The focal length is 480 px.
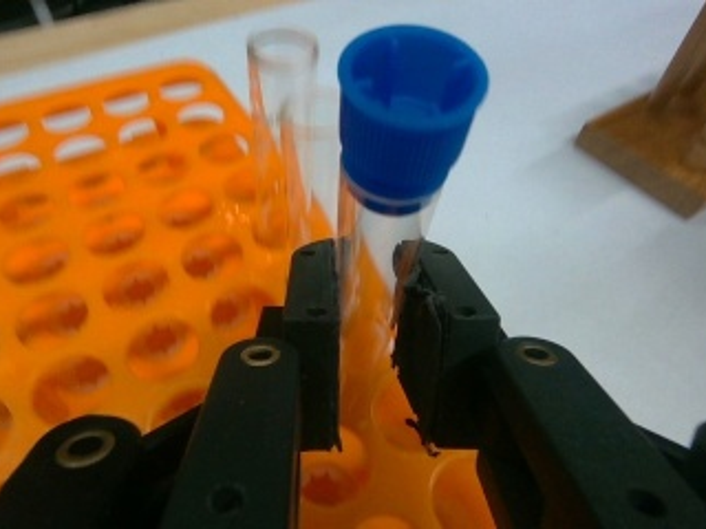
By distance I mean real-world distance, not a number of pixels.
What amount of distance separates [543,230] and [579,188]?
3.9 centimetres

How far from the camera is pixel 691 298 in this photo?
0.675ft

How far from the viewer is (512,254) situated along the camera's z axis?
0.212 m

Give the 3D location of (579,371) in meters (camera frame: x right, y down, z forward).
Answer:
(0.032, 0.015, 0.069)

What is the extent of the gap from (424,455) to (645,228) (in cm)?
18.1

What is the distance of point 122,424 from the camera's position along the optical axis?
60 mm

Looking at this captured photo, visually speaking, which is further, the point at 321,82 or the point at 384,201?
the point at 321,82

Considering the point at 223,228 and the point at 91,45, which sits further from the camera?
the point at 91,45

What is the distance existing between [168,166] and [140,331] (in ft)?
0.219

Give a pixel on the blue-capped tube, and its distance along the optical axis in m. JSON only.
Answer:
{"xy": [396, 208], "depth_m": 0.063}

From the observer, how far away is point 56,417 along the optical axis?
0.106m

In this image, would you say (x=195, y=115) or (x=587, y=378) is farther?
(x=195, y=115)

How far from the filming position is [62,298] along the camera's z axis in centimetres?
12.5

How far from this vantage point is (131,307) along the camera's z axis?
12.6 centimetres

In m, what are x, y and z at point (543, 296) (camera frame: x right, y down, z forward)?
(0.077, 0.013, 0.199)

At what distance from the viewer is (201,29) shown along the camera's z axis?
12.45 inches

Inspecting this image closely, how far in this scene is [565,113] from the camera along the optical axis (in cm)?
28.6

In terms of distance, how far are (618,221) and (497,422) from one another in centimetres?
19.3
